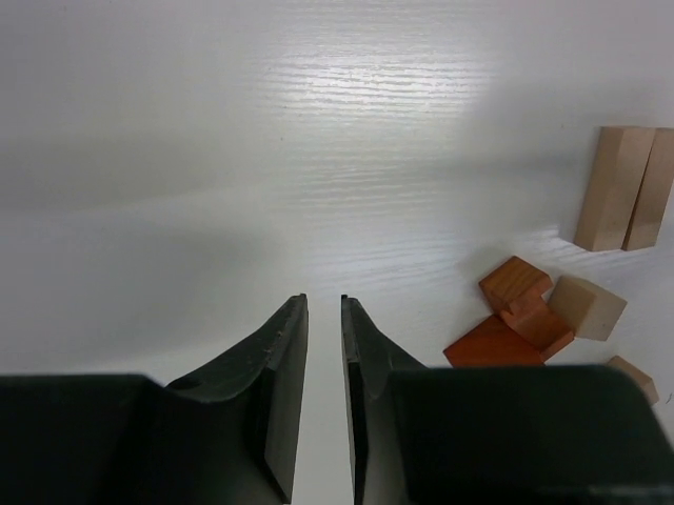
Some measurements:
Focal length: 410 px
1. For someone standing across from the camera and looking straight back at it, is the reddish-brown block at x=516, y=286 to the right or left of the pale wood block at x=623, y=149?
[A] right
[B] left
[A]
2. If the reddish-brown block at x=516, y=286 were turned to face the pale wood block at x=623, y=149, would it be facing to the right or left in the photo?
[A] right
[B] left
[A]
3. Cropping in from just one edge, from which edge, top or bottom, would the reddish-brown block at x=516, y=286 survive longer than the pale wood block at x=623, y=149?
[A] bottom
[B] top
[B]
